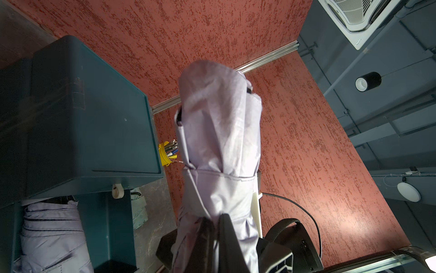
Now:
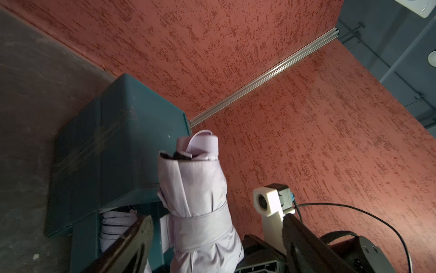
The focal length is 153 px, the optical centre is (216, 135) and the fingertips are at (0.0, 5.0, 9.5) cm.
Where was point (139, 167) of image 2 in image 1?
[83, 151]
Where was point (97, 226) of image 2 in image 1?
[17, 221]
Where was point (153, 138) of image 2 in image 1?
[104, 119]
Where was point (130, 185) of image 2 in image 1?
[70, 172]
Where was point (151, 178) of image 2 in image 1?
[99, 164]
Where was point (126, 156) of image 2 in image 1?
[66, 136]
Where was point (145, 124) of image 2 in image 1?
[95, 102]
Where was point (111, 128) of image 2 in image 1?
[46, 101]
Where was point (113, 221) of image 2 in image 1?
[43, 214]
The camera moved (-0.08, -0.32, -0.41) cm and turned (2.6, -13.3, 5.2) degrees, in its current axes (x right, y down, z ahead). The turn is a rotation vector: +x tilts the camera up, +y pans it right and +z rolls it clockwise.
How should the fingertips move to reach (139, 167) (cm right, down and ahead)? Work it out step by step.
Same point in image 1: (83, 151)
Lens distortion: small
With the camera's turn undone = (83, 151) rotated by (-2.6, 13.3, -5.2) degrees = (137, 164)
Parallax in y = 164 - 167 = -3 px, too small to triangulate
Estimated depth ≈ 21.6 cm
Right of the camera ≈ -10.9 cm
Down from the camera ≈ 4.2 cm
Offset = (right, down, depth) - fingertips = (-10.9, 4.2, 21.6) - (0.0, 5.0, 9.5) = (-10.9, -0.8, 12.1) cm
If I closed now, would that point be between the fingertips? no
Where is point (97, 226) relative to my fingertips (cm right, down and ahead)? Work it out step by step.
Same point in image 1: (17, 221)
Lens distortion: small
With the camera's turn undone = (17, 221) rotated by (-2.6, 13.3, -5.2) degrees = (95, 224)
Parallax in x = 95 - 97 = -2 px, too small to triangulate
Estimated depth ≈ 21.5 cm
Right of the camera ≈ -16.8 cm
Down from the camera ≈ 12.0 cm
Offset = (right, down, depth) - fingertips = (-16.8, 12.0, 21.5) - (0.0, 5.0, 9.5) = (-16.8, 7.0, 12.0) cm
If I closed now, would that point be between the fingertips? no
